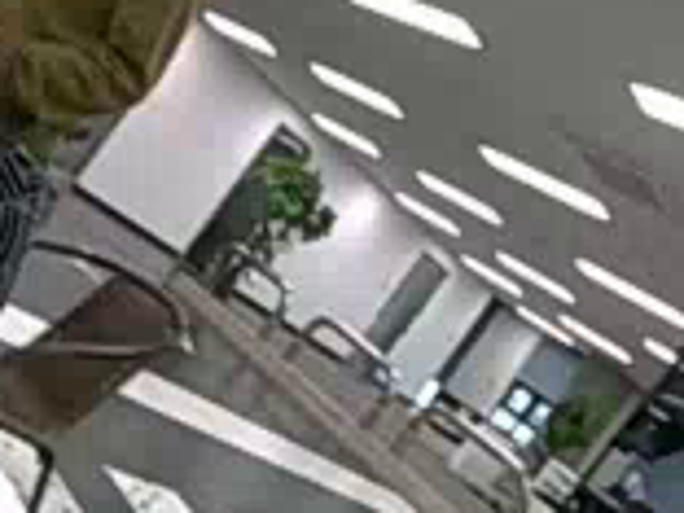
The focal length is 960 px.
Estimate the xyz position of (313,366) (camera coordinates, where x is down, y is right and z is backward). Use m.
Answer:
(0.811, -0.232, -7.252)

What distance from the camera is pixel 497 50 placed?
5432 millimetres

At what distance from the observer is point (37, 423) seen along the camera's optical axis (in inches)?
71.27

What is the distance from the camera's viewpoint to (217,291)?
7131mm

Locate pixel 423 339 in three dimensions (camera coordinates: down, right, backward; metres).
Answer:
(0.620, 0.596, -7.398)

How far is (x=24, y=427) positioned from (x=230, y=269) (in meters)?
5.351

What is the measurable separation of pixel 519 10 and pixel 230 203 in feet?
10.188

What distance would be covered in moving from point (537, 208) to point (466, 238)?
61.4cm

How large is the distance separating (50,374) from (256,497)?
2.698 m

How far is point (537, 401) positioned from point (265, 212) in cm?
251.9

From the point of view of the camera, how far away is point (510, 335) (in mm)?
7493

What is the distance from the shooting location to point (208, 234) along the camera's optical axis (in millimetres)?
7151

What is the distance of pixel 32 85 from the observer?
139.4 cm

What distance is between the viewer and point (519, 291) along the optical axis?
757.9cm

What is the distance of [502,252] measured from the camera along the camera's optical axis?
761.0 cm

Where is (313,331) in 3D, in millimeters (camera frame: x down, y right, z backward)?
(554, -234, -7318)

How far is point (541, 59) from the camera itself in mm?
5180

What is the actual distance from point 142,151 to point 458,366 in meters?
2.908
